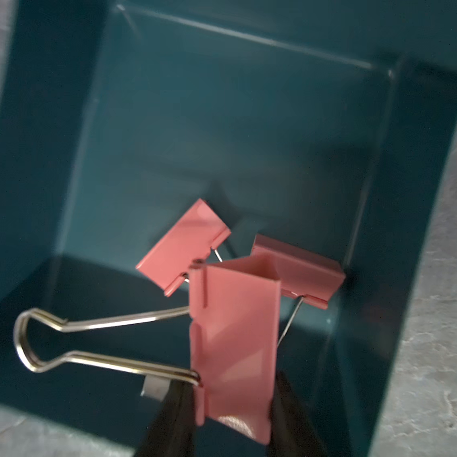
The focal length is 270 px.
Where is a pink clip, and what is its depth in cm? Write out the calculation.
Pixel: (199, 232)
Edges: (152, 280), (216, 214)
Size in the image = √((216 - 152)² + (280 - 214)²) = 92 px
Physical size ≈ 5.1 cm
Distance from the camera = focal length · physical size / size in the image = 270 · 5.1 / 92 = 15.0 cm
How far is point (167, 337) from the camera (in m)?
0.17
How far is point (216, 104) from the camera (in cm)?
16.7
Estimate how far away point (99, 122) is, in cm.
17.2
